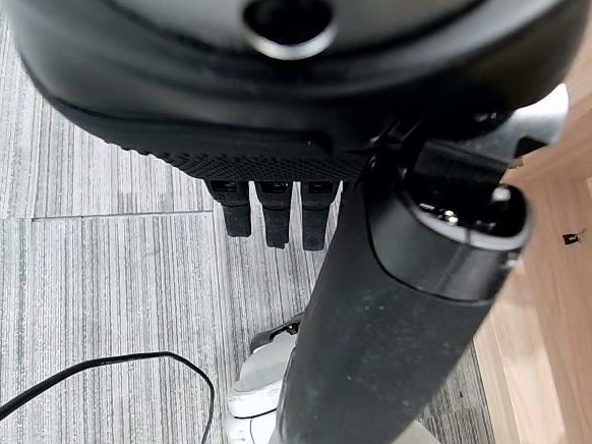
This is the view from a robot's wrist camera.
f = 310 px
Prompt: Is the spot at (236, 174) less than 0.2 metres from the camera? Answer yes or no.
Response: Yes

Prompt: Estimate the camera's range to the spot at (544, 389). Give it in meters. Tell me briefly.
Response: In camera coordinates, the spot at (544, 389) has a depth of 0.527 metres.

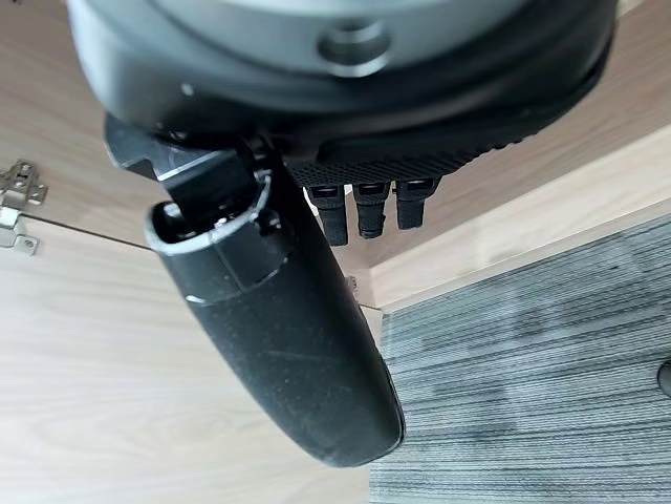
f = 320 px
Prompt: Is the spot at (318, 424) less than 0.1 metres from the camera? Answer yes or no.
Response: Yes

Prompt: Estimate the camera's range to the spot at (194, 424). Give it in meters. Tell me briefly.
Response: In camera coordinates, the spot at (194, 424) has a depth of 0.424 metres.

